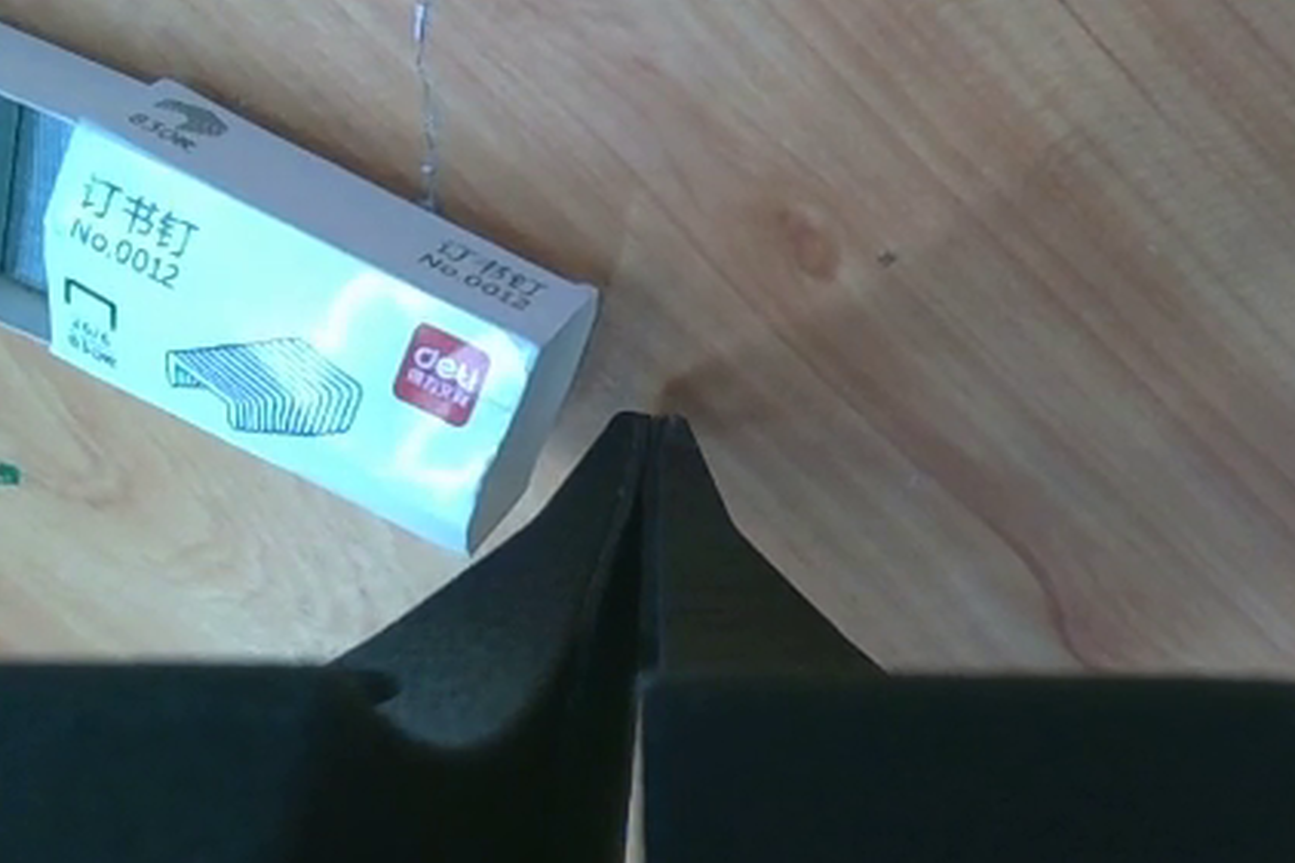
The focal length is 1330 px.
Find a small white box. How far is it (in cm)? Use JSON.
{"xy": [268, 296], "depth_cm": 13.2}
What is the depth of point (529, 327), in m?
0.131
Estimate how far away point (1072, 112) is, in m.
0.131
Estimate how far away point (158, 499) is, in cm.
17.6
